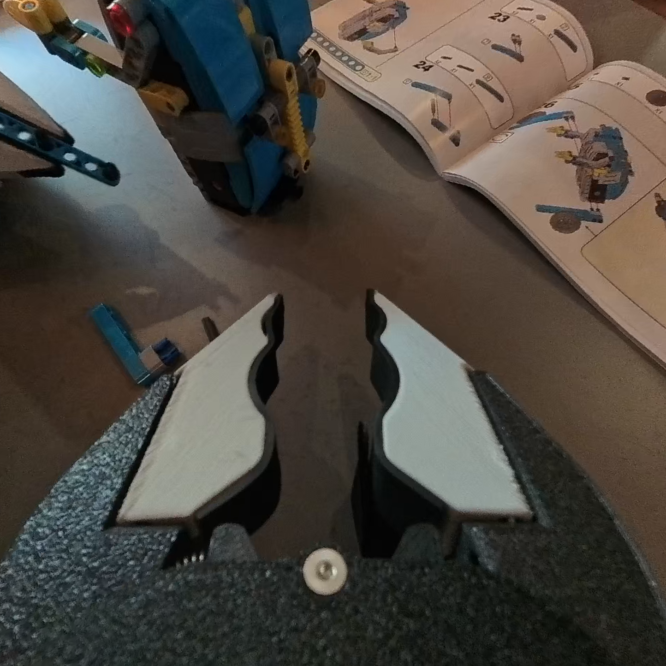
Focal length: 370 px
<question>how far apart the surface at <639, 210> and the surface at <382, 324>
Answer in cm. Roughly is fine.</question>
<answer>Somewhere around 17 centimeters.</answer>
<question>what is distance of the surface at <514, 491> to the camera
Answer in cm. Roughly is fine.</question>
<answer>7 centimeters from the camera.</answer>
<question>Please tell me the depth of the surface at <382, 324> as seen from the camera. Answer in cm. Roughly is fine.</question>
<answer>12 centimeters or so.</answer>
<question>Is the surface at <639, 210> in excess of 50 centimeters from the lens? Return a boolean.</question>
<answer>false</answer>
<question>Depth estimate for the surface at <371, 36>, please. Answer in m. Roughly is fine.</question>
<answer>The camera is 0.26 meters from the surface at <371, 36>.</answer>
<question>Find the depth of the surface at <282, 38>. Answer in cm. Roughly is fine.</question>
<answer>Around 15 centimeters.</answer>
